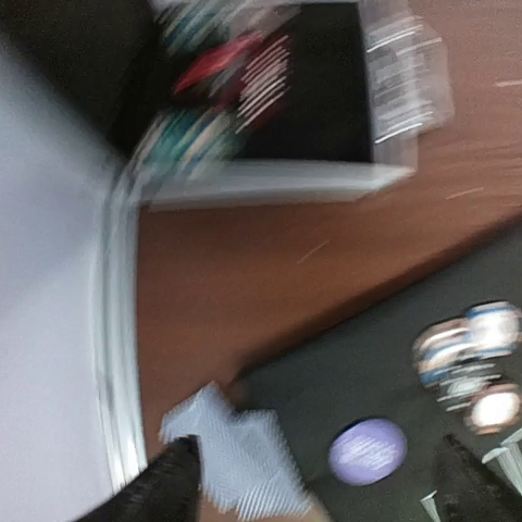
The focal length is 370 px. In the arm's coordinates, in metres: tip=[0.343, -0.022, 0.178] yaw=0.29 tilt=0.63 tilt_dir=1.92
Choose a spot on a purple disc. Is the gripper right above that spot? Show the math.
Purple disc: pixel (370, 450)
Where the gripper would land: (330, 389)
Gap right in the picture ≈ 0.029 m
Gap up in the picture ≈ -0.047 m
Picture right, in the arm's axes = (cos(yaw), sin(yaw)) = (cos(0.29), sin(0.29)) = (0.958, 0.286)
Picture up, in the arm's axes = (-sin(yaw), cos(yaw)) = (-0.286, 0.958)
Move = gap right * picture right + gap up * picture up = 0.029 * (0.958, 0.286) + (-0.047) * (-0.286, 0.958) = (0.041, -0.037) m
Target = tip + move = (0.343, -0.022) + (0.041, -0.037) = (0.384, -0.059) m
Length of the move = sqrt(0.041^2 + (-0.037)^2) = 0.055 m
Lined up (within 0.02 m)? 0.055 >= 0.02, so no
